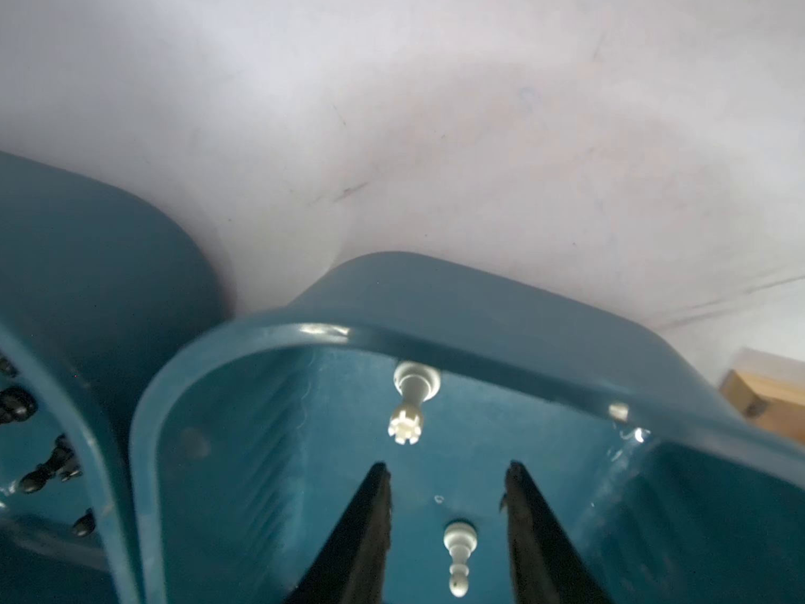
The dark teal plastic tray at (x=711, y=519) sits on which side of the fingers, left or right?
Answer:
Right.
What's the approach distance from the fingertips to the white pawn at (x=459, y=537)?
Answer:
37mm.
